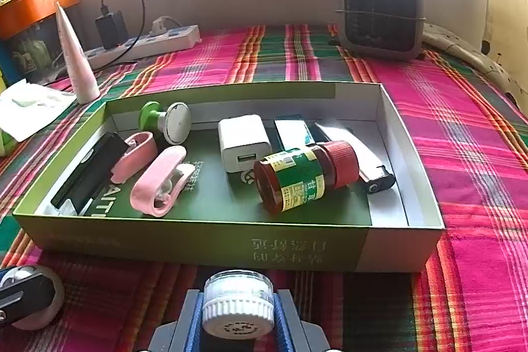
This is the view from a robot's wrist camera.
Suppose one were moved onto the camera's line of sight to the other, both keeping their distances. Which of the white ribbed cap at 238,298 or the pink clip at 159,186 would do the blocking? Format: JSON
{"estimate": "the white ribbed cap"}
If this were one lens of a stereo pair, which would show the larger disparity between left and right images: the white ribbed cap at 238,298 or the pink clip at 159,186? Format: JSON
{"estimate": "the white ribbed cap"}
